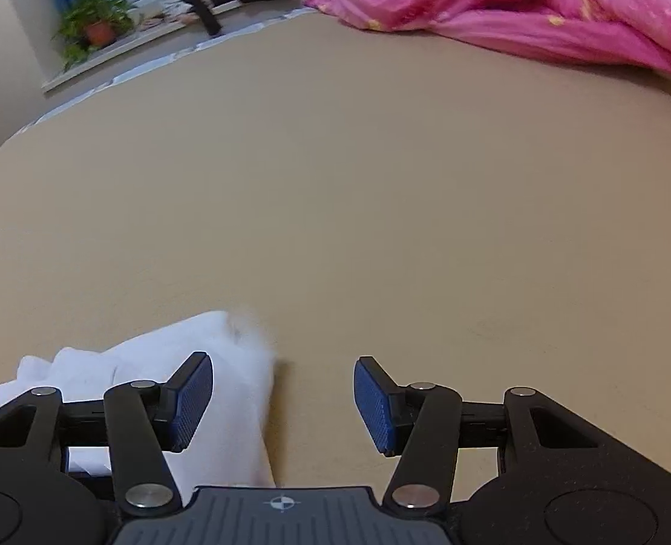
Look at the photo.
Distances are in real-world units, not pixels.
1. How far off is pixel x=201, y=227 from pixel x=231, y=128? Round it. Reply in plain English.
The distance from pixel x=231, y=128 to pixel x=201, y=227 is 28 cm.
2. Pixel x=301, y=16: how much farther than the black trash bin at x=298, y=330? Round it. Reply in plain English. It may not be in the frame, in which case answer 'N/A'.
N/A
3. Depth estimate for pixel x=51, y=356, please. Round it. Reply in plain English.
Pixel x=51, y=356 lies at roughly 39 cm from the camera.
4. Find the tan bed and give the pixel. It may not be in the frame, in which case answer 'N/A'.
x=348, y=215
